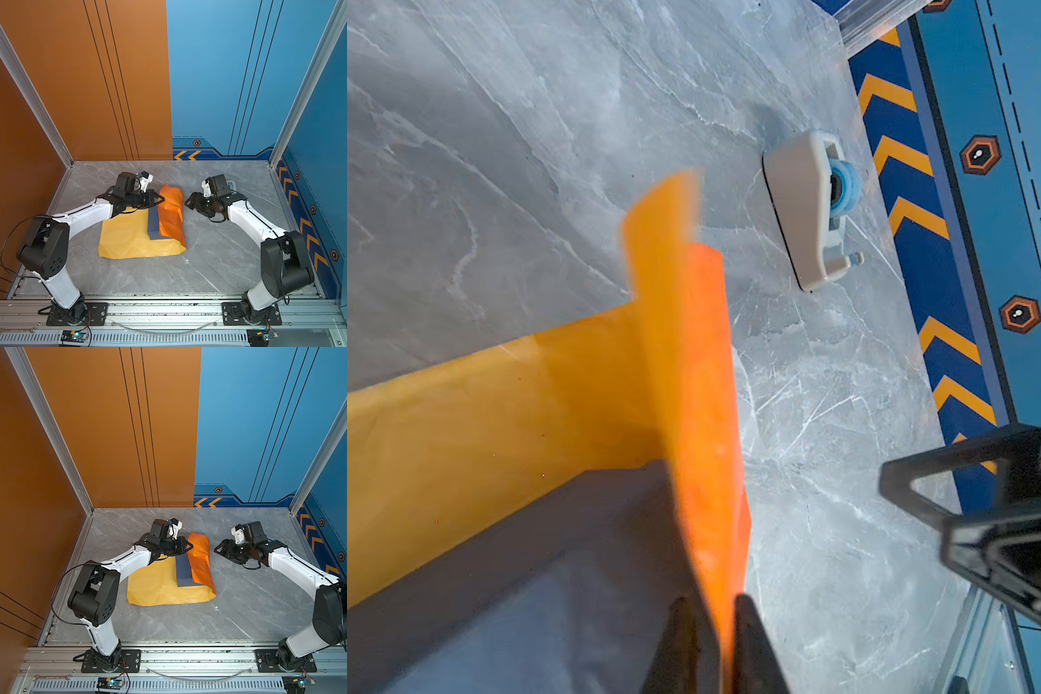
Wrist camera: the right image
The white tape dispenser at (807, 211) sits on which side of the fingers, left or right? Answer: right
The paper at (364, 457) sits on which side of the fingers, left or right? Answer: left
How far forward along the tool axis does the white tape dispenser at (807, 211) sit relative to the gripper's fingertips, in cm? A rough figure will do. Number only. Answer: 33
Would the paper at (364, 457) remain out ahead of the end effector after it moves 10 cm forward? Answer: no
